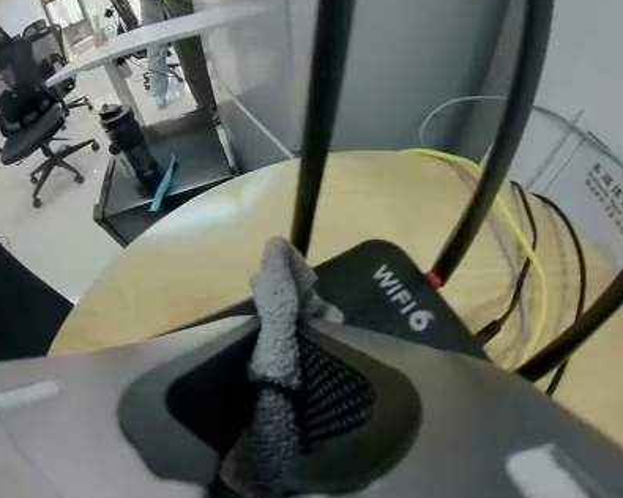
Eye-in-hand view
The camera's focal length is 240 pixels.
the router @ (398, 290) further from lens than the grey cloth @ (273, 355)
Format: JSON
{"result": true}
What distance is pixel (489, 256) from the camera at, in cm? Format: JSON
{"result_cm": 20}
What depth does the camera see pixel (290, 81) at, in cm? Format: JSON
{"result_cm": 21}
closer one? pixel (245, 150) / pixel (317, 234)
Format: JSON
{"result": "pixel (317, 234)"}
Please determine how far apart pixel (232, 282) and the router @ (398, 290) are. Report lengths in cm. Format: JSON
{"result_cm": 12}
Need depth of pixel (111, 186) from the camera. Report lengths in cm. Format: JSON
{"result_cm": 51}
